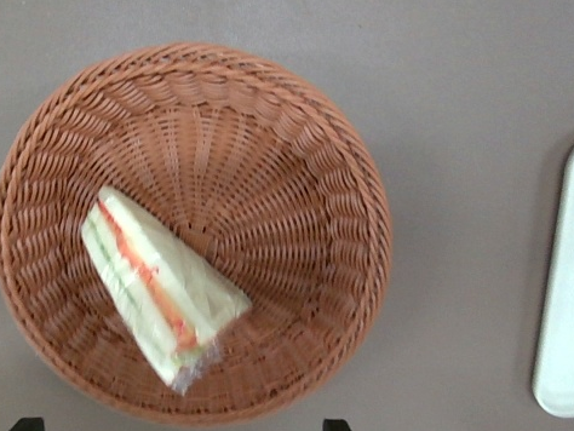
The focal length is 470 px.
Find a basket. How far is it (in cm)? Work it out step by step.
Pixel: (228, 147)
Edges: (12, 145), (370, 324)
Size in pixels = √((370 − 12)² + (324 − 145)²) = 400 px
Actual size ≈ 28.5 cm
Distance = focal length × actual size ÷ size in pixels = 470 × 28.5 ÷ 400 = 33.5 cm
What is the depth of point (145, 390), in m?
0.402
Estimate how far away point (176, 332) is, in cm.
29.0
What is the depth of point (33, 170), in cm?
33.3
